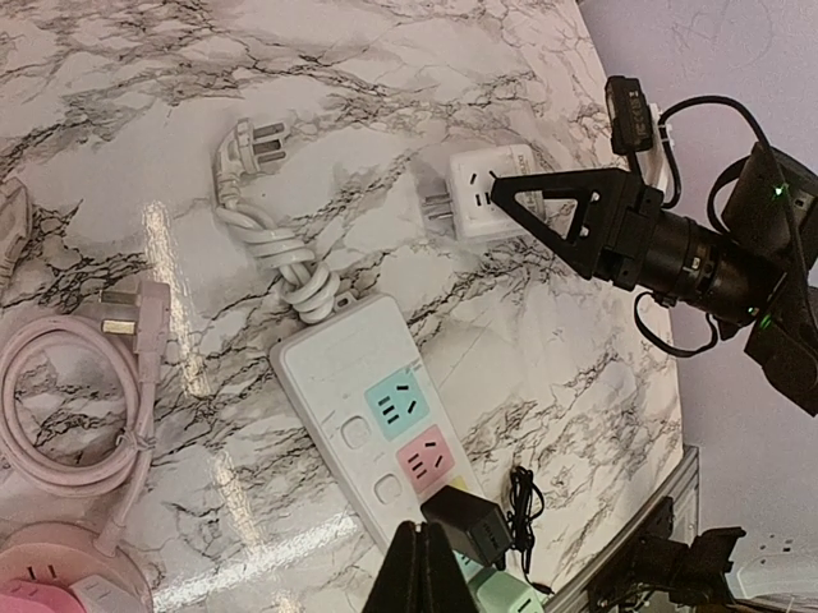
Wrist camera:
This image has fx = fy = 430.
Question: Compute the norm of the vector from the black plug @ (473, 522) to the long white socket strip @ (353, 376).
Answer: 105 mm

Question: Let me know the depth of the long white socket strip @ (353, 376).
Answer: 234 mm

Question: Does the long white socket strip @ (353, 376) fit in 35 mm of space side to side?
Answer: nope

